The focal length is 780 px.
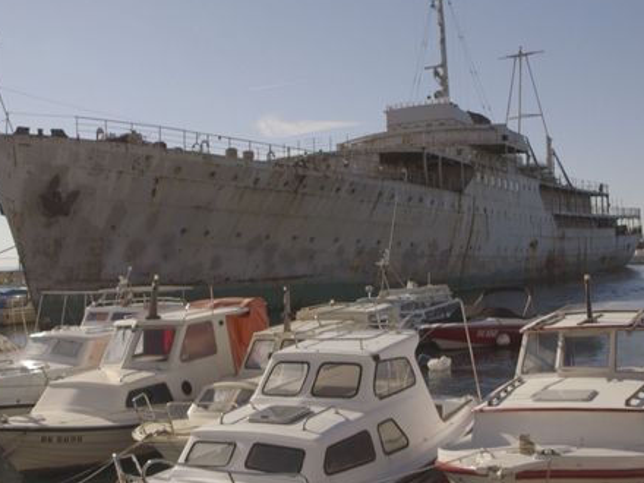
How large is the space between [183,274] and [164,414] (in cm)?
1942

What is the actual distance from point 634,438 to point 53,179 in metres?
23.4

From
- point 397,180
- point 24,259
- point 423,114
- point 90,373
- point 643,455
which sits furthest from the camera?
point 423,114

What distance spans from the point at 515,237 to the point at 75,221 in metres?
33.5

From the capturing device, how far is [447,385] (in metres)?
20.1

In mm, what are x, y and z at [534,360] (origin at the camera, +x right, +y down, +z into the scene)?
(2952, 1653, 10804)

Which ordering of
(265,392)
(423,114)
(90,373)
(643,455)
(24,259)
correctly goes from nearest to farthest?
(643,455) < (265,392) < (90,373) < (24,259) < (423,114)

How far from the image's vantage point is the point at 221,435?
8.77 meters

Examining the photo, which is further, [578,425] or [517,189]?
[517,189]

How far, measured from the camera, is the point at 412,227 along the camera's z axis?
41328mm

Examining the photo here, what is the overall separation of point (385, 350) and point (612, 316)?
136 inches

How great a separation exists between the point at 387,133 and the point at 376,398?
1727 inches

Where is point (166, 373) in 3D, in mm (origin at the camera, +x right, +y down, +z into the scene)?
(-2672, 2271, 13432)

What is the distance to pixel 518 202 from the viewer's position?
5351cm

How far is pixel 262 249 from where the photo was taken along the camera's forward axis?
111 feet

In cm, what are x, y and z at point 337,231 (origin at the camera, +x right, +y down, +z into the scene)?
(73, -45, 3674)

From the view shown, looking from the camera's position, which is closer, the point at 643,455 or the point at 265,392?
the point at 643,455

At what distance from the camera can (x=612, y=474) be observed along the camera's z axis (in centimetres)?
763

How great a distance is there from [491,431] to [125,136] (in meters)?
23.0

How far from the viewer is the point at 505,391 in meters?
9.80

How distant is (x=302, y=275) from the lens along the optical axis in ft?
118

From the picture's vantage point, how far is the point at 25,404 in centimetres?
1464

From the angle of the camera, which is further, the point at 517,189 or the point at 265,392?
the point at 517,189
